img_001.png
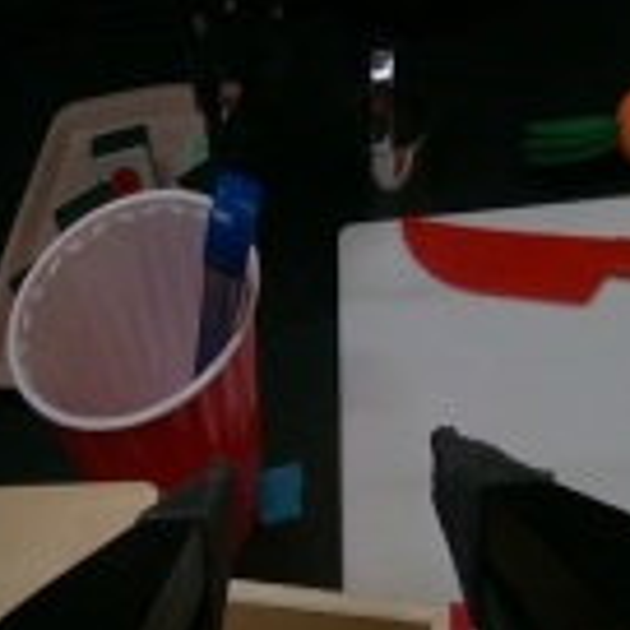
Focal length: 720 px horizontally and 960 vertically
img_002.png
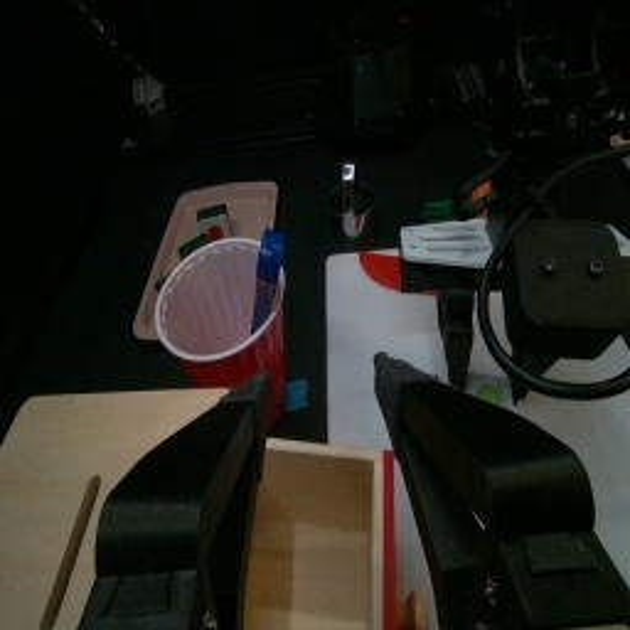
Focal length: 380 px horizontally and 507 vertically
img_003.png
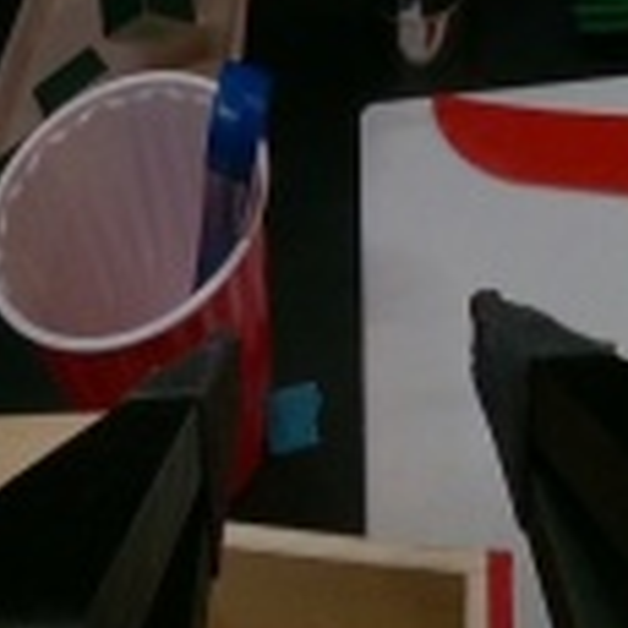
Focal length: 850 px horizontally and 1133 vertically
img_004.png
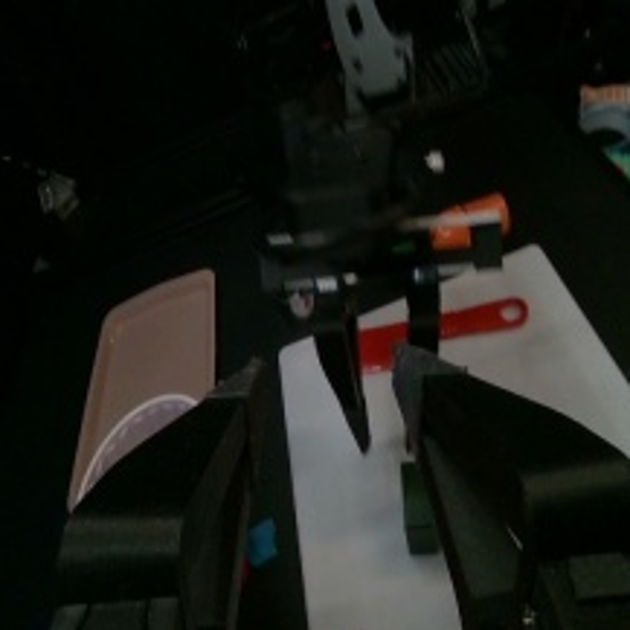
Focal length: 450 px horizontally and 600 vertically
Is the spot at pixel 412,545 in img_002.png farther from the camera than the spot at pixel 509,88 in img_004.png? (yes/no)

no

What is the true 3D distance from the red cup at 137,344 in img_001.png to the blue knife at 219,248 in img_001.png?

about 0.142 m

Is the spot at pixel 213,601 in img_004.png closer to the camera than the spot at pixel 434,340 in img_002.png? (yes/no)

yes

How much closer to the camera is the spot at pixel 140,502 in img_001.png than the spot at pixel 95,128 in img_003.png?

0.090 m

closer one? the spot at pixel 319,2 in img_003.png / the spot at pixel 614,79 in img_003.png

the spot at pixel 614,79 in img_003.png

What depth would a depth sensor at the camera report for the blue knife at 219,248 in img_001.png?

about 0.200 m

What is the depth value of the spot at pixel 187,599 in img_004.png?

about 0.074 m

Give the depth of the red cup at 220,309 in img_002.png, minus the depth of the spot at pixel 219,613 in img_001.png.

0.203 m

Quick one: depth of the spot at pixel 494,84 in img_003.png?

about 0.428 m

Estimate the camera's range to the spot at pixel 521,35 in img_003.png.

about 0.443 m

